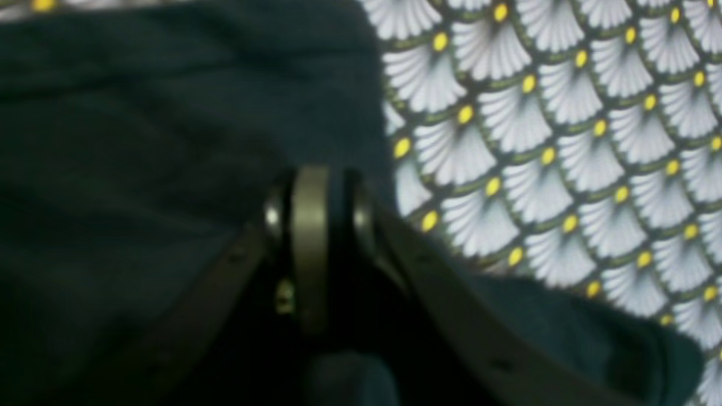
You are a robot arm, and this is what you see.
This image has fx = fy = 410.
Taking the spot at <207, 187> as the closer one, how much farther is the spot at <627, 299>?
[A] 26 cm
[B] 12 cm
[C] 5 cm
[D] 56 cm
Answer:
C
Taking the spot at <353, 103> as the closer one, how much farther is the spot at <579, 87>?
[A] 2 cm
[B] 3 cm
Answer:
B
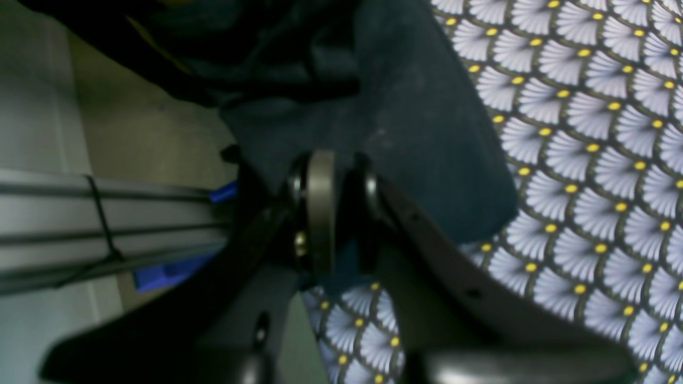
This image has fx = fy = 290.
Taking the spot at <681, 98> as the closer one, how much farther is the spot at <171, 152>?
[A] 58 cm
[B] 91 cm
Answer:
B
Taking the spot at <648, 166> as the closer one, how much farther is the spot at <85, 113>?
[A] 170 cm
[B] 100 cm
Answer:
B
